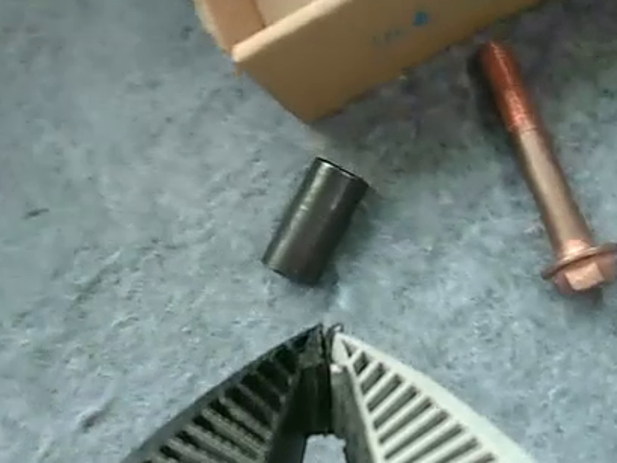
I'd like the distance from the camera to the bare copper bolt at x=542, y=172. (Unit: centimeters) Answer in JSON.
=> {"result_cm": 17.6}
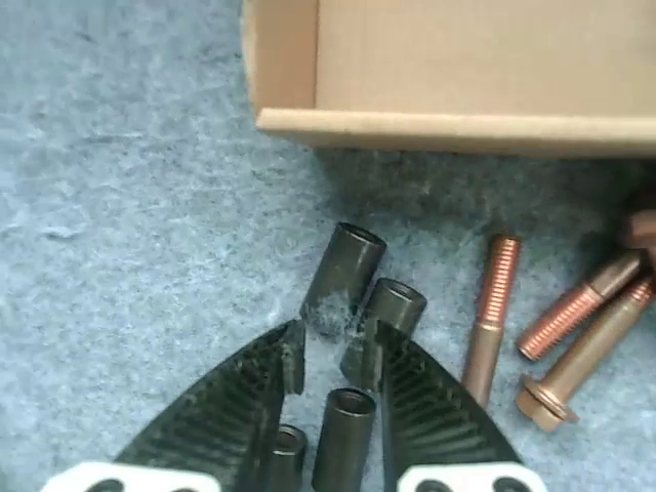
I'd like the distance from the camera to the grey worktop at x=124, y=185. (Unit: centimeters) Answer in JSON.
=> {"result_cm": 17.4}
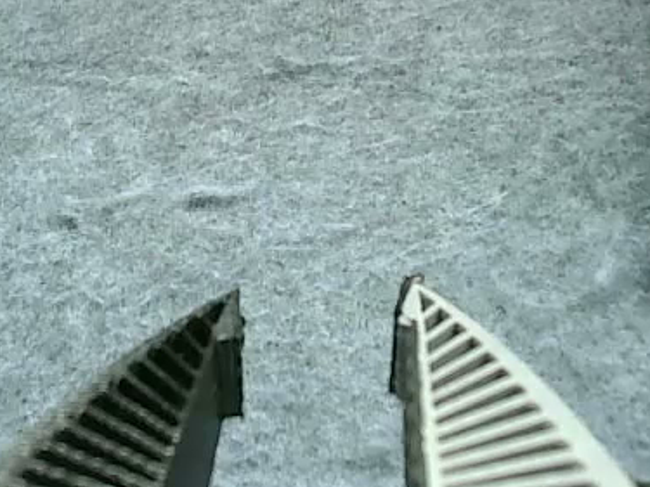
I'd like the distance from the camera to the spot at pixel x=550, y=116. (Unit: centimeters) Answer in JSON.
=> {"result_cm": 18.9}
